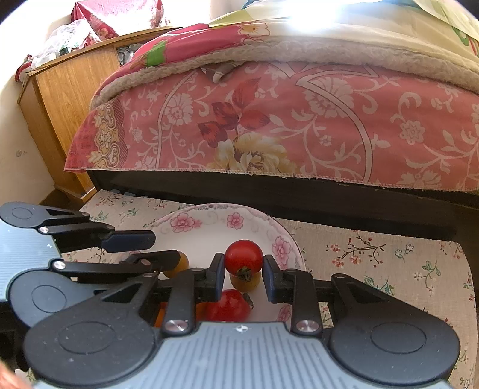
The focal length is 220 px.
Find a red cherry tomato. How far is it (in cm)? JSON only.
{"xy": [243, 255], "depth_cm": 13.5}
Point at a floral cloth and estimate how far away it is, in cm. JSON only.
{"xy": [426, 273], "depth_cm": 14.8}
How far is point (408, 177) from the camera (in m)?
0.156
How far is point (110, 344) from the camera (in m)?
0.042
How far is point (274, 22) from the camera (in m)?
0.146
